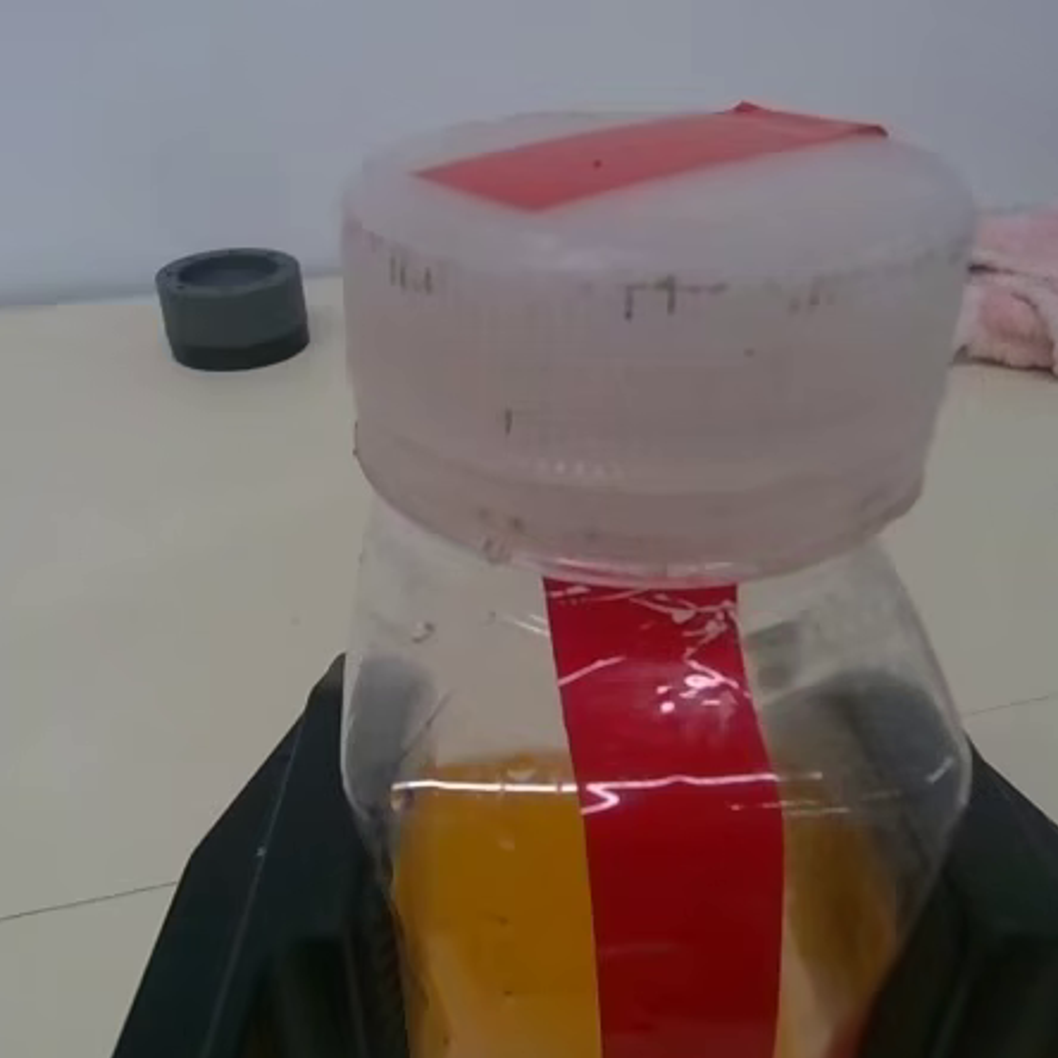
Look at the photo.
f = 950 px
Taking the bottle seen at column 623, row 816 as reference, the dark round cap seen at column 232, row 303 appears on the left side in the photo.
Sliding the dark round cap seen at column 232, row 303 over to the bottle seen at column 623, row 816 would move it in the image in this vertical direction: down.
the depth move for the dark round cap seen at column 232, row 303 to reach the bottle seen at column 623, row 816, relative to the camera, is closer
